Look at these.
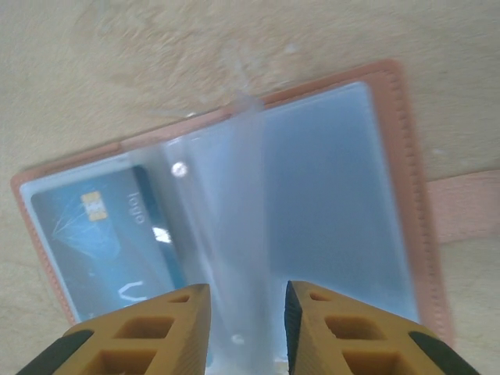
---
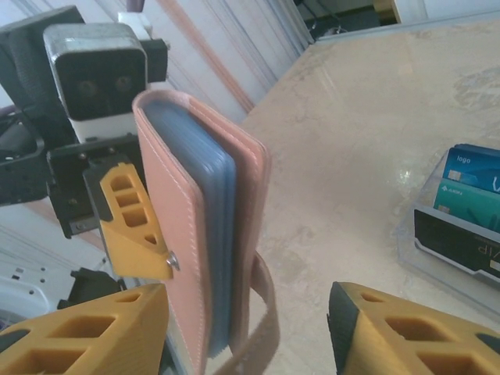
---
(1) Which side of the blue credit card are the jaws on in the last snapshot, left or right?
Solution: left
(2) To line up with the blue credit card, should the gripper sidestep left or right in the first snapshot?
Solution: left
